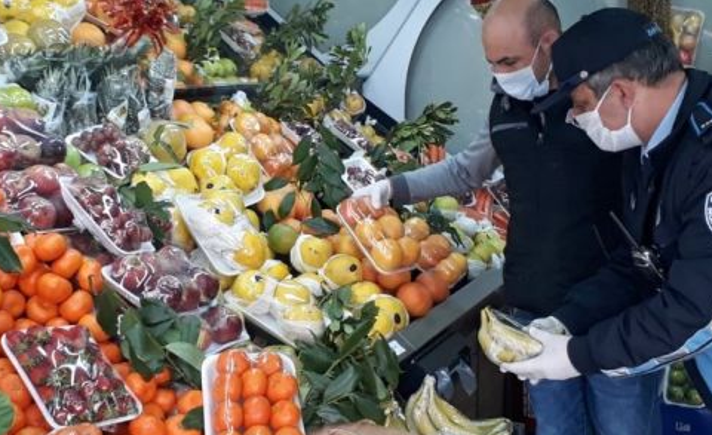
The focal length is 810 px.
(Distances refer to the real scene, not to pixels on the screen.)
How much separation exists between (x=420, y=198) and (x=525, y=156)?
0.74 metres

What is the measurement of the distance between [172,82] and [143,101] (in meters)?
0.18

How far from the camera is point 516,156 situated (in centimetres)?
252

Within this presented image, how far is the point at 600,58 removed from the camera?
5.92ft

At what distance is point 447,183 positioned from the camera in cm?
309

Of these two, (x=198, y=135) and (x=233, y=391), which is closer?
(x=233, y=391)

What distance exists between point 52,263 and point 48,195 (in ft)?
0.97

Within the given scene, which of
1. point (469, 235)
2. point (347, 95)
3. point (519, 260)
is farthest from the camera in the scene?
point (347, 95)

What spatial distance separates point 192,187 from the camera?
2976 mm

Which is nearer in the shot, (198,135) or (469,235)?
(198,135)

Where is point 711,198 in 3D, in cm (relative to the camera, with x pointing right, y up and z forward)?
(74, 4, 165)

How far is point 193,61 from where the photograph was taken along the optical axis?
399cm

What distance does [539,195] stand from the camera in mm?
2486

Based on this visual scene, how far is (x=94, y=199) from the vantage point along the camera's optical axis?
240 cm

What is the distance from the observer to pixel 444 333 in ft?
9.64

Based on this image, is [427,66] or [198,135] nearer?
[198,135]

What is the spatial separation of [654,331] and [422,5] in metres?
4.46

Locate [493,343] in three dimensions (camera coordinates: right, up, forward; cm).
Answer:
(38, -35, 221)

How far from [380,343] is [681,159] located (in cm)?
105

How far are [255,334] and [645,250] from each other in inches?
51.1

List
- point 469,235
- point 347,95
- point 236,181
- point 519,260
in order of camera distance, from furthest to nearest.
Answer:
1. point 347,95
2. point 469,235
3. point 236,181
4. point 519,260

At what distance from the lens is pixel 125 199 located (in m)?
2.53

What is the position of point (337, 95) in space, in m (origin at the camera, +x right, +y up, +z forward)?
(-0.10, 0.69, 4.55)
